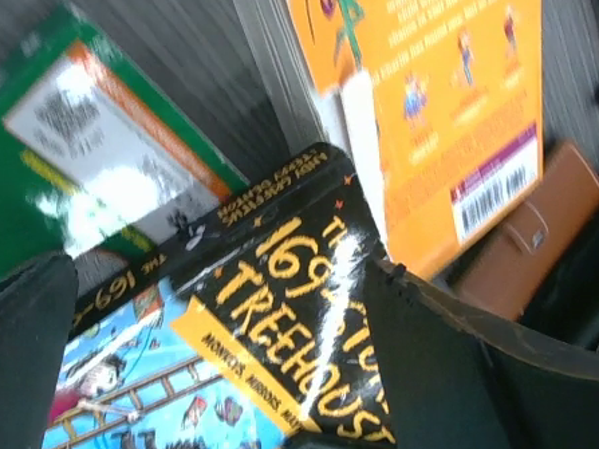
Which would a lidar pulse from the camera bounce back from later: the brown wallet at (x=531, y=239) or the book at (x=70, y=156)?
The brown wallet.

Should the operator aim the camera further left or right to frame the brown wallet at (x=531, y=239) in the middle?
Right.

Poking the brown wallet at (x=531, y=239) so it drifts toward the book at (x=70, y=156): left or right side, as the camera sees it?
Right.

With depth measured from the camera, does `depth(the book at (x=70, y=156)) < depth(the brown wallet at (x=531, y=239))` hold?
Yes.

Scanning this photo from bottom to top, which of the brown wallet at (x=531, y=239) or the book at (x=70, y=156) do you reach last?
The book.

